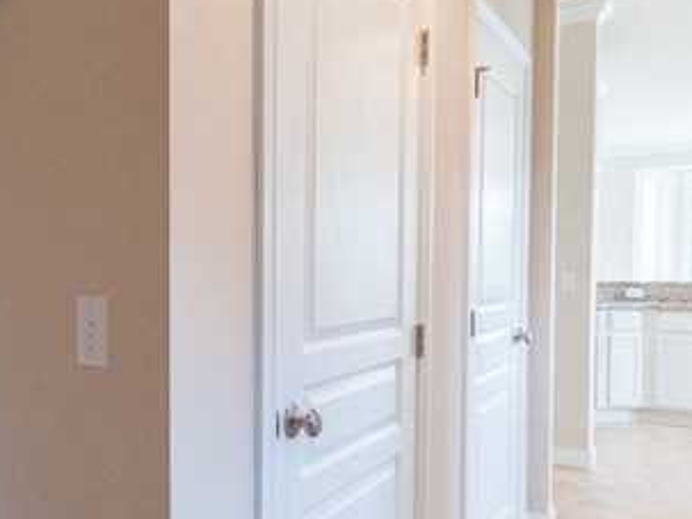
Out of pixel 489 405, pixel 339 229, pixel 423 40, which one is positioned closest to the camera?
pixel 339 229

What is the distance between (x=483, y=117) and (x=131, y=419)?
6.23 ft

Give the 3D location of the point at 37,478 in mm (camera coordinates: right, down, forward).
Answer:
(-555, 398, 1124)

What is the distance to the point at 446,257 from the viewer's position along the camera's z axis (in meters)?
2.18

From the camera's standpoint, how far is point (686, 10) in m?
4.37

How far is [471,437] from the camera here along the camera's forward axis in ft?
8.08

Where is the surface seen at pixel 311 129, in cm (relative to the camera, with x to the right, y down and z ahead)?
(-8, -26, 138)

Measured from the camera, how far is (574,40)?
13.8 ft

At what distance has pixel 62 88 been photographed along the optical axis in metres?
1.10

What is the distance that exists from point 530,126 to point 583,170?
107cm

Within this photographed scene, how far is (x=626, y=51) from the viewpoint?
5.08 m

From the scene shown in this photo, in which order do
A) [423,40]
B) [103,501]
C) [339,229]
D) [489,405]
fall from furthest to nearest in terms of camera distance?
[489,405] > [423,40] > [339,229] > [103,501]

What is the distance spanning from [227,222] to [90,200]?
0.23m

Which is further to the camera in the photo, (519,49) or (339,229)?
(519,49)

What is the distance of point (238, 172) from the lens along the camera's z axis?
3.84ft

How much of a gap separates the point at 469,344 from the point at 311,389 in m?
1.10

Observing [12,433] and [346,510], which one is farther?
[346,510]

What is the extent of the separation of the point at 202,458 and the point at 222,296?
0.27m

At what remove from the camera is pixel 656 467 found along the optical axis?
4.64 m

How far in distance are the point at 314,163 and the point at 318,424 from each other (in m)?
0.52

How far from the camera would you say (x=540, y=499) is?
331 centimetres

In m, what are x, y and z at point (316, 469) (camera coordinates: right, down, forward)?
(-0.07, 0.44, 1.40)

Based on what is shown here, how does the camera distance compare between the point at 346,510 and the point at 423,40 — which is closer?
the point at 346,510
